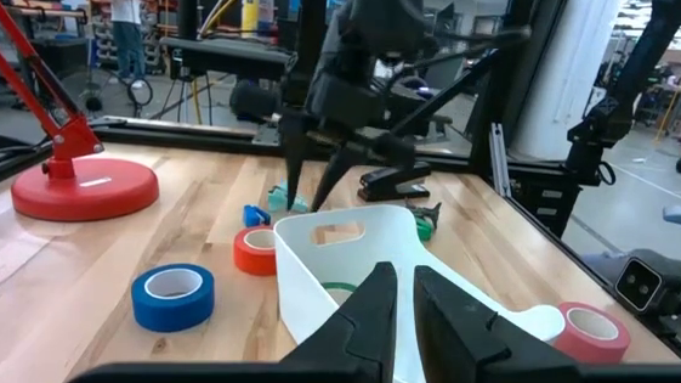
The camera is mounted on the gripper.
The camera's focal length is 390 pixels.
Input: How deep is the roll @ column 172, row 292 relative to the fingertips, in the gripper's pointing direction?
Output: roughly 0.19 m
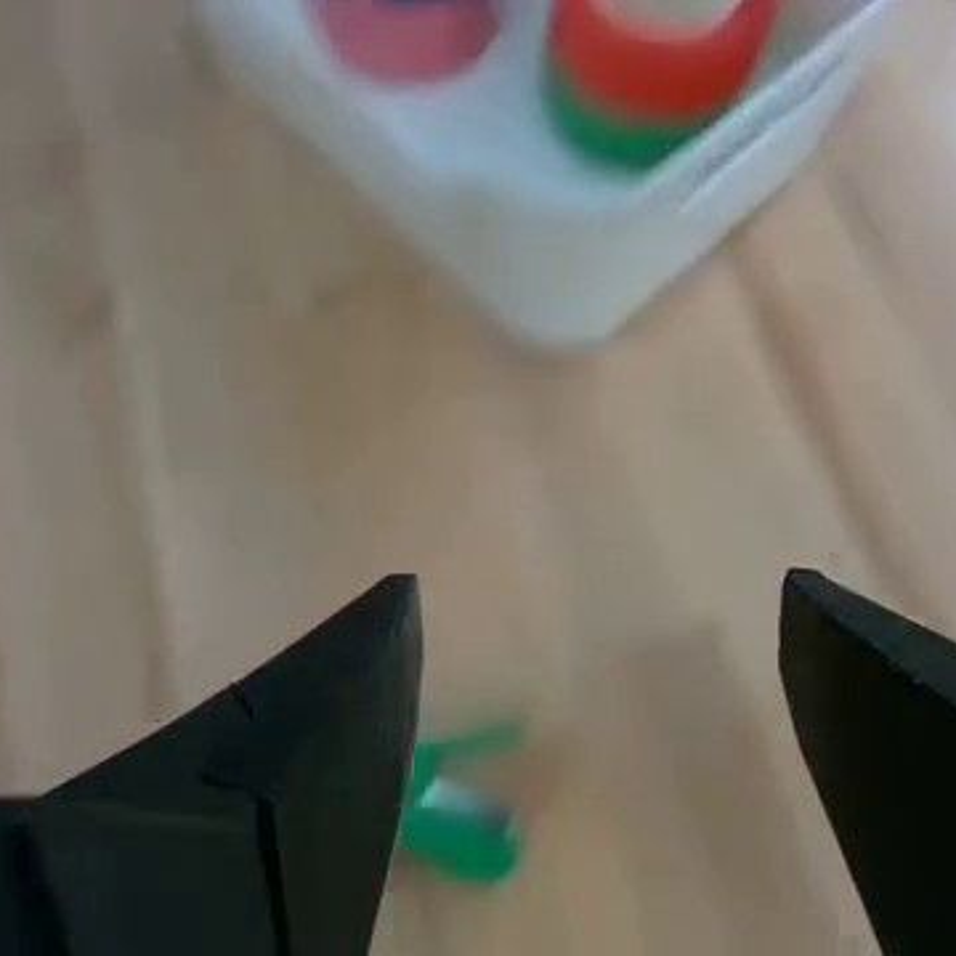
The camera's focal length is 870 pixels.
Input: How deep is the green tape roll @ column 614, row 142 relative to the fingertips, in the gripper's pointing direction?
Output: roughly 0.17 m
